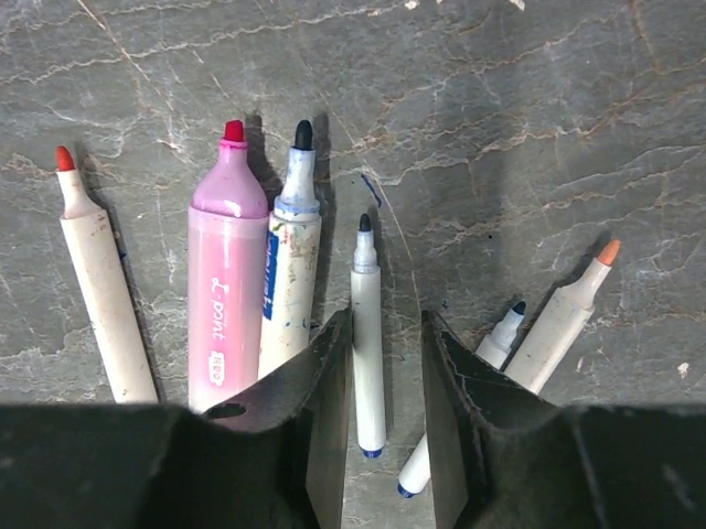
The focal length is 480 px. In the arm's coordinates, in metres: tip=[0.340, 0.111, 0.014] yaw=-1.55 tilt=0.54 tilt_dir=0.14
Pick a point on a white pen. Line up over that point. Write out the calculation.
White pen: pixel (366, 274)
Where the gripper would land: (387, 318)
Error right in the picture: about -0.006 m
Error up in the picture: about 0.015 m
Picture right, in the arm's axes = (cos(yaw), sin(yaw)) = (cos(-1.55), sin(-1.55)) = (0.021, -1.000)
Picture up, in the arm's axes = (-sin(yaw), cos(yaw)) = (1.000, 0.021)
Move = error right * picture right + error up * picture up = -0.006 * (0.021, -1.000) + 0.015 * (1.000, 0.021) = (0.015, 0.006) m
Goal = tip + move = (0.340, 0.111) + (0.015, 0.006) = (0.355, 0.117) m
Distance to move = sqrt(0.015^2 + 0.006^2) = 0.016 m
Lined up already (within 0.02 m)? 0.016 < 0.02, so yes
